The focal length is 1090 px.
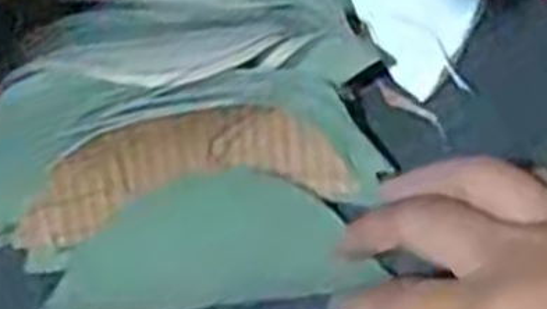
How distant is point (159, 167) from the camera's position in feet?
1.18

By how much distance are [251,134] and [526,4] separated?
132 millimetres

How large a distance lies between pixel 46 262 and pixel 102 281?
2.0 cm

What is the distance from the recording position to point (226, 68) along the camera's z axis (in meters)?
0.34

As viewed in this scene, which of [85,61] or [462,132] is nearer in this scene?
[85,61]

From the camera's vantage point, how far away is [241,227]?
37.6 cm

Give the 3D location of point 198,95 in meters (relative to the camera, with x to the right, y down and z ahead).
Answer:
(-0.024, -0.019, 0.345)

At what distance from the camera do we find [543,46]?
411 mm

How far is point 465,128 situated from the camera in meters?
0.39

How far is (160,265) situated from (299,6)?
0.10 meters

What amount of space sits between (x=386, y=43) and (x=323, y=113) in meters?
0.06

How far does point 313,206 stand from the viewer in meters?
0.37

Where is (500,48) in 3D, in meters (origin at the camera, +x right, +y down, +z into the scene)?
(0.086, -0.040, 0.410)

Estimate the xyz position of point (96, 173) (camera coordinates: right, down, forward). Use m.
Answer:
(-0.057, 0.006, 0.357)

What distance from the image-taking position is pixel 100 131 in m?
0.35

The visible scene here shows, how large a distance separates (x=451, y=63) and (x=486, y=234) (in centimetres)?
12.0

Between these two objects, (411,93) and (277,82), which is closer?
(277,82)

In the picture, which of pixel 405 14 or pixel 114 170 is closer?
pixel 114 170

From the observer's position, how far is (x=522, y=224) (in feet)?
0.96

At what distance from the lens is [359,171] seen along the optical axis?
0.37m

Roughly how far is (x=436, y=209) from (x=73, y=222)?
12.4 centimetres
